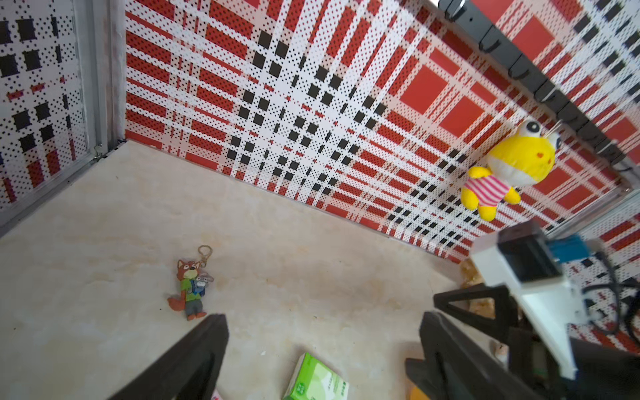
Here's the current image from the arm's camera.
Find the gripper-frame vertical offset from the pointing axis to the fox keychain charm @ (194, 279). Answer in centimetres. down 15.0
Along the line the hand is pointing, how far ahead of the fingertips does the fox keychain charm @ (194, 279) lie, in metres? 0.169
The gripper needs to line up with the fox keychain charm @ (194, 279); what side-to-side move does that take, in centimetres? left 18.0
